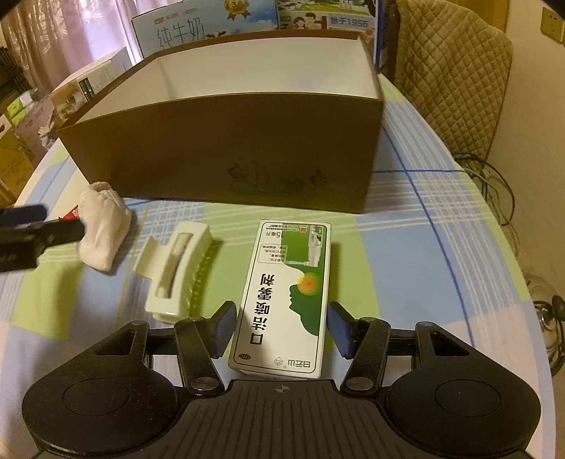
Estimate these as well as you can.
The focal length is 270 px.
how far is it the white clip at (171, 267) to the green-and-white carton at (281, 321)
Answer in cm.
About 10.7 centimetres
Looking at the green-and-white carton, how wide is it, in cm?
About 4.7 centimetres
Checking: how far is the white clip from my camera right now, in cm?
About 19.6 centimetres
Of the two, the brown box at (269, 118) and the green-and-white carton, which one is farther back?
The brown box
